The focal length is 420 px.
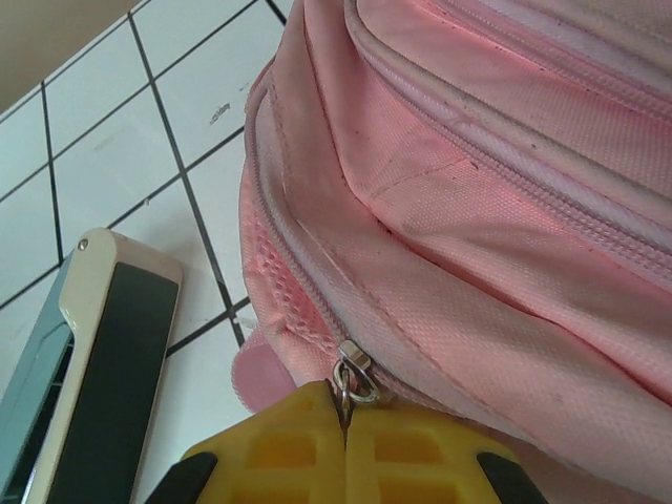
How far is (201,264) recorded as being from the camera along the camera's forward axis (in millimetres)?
215

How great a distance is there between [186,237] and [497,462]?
0.20 m

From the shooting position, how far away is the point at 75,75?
347 millimetres

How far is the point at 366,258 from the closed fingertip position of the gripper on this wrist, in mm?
35

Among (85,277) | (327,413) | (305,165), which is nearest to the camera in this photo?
(327,413)

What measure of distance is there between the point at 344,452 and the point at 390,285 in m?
0.04

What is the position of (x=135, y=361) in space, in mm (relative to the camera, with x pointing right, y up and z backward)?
(-90, -47, -185)

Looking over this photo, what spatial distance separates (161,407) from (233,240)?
86mm

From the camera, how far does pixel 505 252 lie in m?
0.10

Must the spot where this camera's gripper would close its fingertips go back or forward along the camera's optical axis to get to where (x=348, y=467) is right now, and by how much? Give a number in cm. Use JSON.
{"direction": "back", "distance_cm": 3.5}

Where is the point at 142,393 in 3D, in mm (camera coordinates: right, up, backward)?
(-88, -62, -186)

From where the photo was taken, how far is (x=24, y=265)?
10.83 inches

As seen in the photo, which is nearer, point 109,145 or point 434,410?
point 434,410

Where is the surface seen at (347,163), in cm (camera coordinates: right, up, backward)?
(0.3, 2.8, -12.6)

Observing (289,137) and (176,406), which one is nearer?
(289,137)

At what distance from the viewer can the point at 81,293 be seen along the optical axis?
181mm

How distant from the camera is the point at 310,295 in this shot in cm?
10.1

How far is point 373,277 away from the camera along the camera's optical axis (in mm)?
94

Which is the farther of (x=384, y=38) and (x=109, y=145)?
(x=109, y=145)

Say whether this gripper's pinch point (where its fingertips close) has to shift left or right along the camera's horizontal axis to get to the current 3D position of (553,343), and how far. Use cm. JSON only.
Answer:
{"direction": "right", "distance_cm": 4.1}

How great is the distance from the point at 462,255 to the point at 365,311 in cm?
3.0

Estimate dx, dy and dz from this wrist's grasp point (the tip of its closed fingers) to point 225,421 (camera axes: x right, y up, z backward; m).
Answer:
(-0.049, -0.036, -0.084)

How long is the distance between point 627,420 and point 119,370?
0.18 metres

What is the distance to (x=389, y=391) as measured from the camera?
3.29 inches

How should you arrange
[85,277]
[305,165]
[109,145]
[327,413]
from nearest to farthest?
[327,413] < [305,165] < [85,277] < [109,145]

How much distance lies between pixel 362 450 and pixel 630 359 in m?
0.06

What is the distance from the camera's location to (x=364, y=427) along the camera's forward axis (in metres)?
0.07
